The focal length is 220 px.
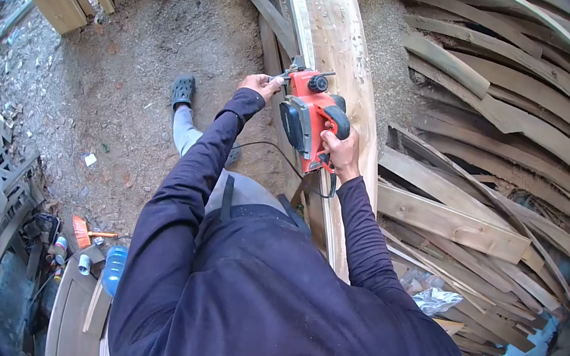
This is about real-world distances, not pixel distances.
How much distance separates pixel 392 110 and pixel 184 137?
4.801 feet

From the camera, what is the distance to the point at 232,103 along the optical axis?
0.407 meters

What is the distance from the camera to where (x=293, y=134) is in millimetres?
496

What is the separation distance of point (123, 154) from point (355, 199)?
4.154ft

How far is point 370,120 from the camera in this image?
0.648 metres

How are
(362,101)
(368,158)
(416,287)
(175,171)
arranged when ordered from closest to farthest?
(175,171) → (362,101) → (368,158) → (416,287)

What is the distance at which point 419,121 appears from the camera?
5.026 ft

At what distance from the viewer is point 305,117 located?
46.8 cm

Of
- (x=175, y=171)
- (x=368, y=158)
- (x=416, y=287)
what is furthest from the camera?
(x=416, y=287)

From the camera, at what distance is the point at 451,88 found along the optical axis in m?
1.074

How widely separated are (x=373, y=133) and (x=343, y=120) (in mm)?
297

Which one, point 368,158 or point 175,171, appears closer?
point 175,171

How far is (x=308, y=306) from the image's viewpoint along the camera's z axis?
0.693 feet

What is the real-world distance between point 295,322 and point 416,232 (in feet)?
5.659

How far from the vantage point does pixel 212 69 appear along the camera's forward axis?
40.75 inches

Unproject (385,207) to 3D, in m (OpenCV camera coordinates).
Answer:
(0.691, 0.206, 1.382)

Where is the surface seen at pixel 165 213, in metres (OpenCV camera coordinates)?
(-0.171, 0.052, 0.279)

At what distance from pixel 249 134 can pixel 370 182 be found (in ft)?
2.667

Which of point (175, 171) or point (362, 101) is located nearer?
point (175, 171)

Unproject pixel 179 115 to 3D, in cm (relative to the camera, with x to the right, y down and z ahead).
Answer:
(-48.8, -28.8, 90.3)

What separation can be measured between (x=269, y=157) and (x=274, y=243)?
1081mm

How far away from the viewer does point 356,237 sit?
42.5 cm
